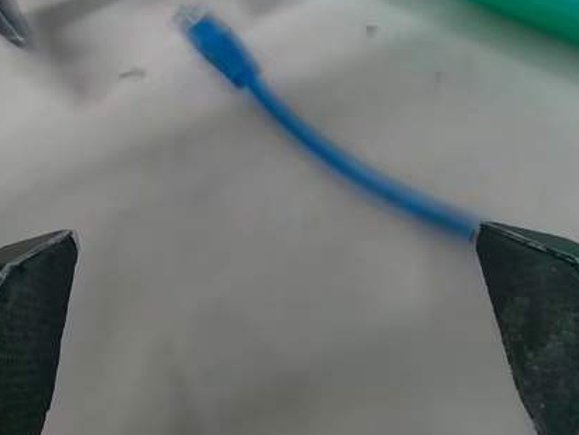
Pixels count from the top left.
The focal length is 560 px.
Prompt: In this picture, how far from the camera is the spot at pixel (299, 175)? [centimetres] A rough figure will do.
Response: 15 centimetres

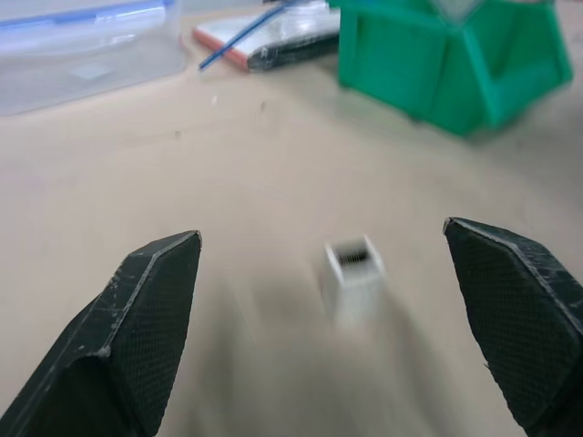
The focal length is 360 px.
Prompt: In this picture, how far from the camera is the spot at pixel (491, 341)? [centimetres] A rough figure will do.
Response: 8 centimetres

